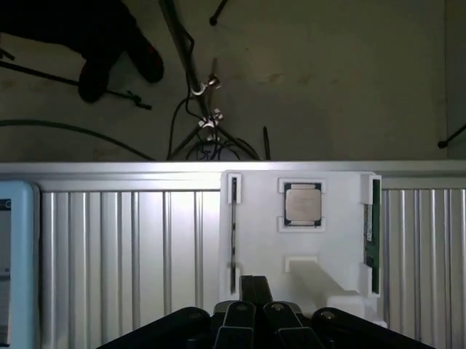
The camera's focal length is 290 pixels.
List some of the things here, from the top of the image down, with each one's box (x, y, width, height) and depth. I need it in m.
black tripod stand: [159, 0, 91, 159], 0.315 m
black tripod stand: [210, 0, 19, 26], 1.236 m
black tripod stand: [0, 48, 152, 63], 1.221 m
black tripod stand: [438, 124, 28, 25], 1.231 m
white plastic tray: [219, 171, 161, 151], 0.312 m
green memory module: [364, 180, 17, 114], 0.338 m
light blue plastic case: [0, 181, 39, 168], 0.317 m
silver computer processor: [284, 183, 38, 43], 0.341 m

